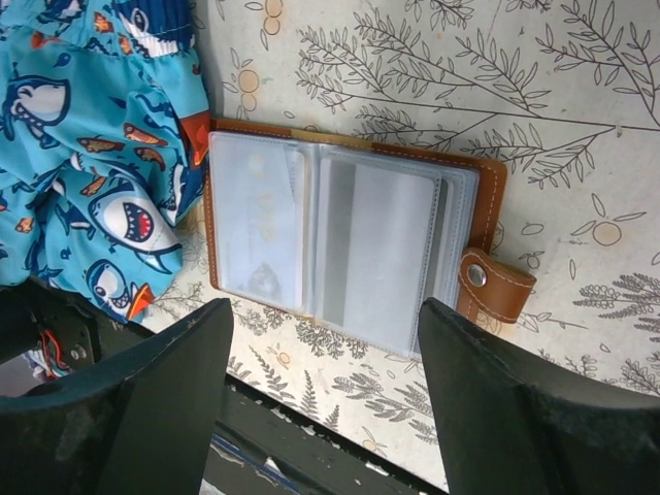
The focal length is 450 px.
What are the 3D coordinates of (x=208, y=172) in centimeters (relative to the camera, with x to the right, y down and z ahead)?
(-6.7, -4.1, 24.5)

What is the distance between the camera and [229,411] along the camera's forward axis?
0.33 meters

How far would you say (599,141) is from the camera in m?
0.16

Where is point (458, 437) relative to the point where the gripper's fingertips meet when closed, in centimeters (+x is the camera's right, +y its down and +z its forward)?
(3.2, 2.4, -4.6)

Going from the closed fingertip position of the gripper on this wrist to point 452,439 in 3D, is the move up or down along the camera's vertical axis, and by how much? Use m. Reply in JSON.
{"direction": "down", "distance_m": 0.027}

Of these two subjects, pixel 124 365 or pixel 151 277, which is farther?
pixel 151 277

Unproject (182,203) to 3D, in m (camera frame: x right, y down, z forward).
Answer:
(-0.083, -0.025, 0.250)

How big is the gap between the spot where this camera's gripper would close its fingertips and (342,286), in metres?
0.07

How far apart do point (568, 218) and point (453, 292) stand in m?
0.05

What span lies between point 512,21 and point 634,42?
0.129 ft

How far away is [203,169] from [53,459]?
8.01 inches

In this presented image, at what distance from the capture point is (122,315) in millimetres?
316

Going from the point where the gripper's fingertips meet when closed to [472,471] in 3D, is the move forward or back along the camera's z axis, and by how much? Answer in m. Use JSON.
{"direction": "back", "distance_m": 0.055}

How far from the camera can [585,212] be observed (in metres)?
0.17

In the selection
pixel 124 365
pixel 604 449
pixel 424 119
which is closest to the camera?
pixel 604 449

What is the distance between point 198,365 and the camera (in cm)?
11.0

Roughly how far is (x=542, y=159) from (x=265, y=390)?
0.728ft

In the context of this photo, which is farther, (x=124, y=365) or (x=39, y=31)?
(x=39, y=31)

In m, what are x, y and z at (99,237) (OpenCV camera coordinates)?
(-0.149, -0.006, 0.285)

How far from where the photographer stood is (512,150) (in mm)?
173

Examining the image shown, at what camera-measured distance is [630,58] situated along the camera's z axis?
146mm

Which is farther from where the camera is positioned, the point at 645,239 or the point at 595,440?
the point at 645,239

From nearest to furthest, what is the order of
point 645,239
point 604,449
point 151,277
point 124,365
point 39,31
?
point 604,449
point 124,365
point 645,239
point 39,31
point 151,277

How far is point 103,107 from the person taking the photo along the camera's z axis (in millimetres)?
222

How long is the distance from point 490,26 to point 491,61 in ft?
0.04

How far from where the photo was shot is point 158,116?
0.741 feet

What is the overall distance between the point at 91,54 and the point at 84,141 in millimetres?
48
